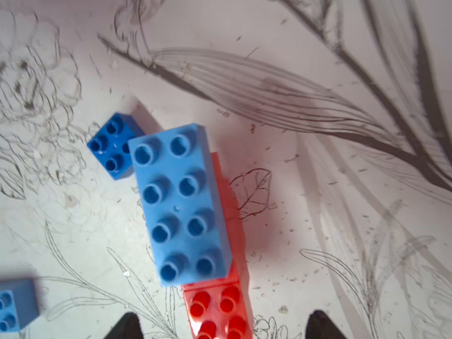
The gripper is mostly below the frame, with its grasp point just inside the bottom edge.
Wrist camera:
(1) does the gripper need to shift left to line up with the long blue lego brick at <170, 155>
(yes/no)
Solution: Yes.
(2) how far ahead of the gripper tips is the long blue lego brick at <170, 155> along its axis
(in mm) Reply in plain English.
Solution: That'd be 45 millimeters.
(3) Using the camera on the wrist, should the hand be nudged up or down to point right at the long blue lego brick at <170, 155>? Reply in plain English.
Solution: Should be up.
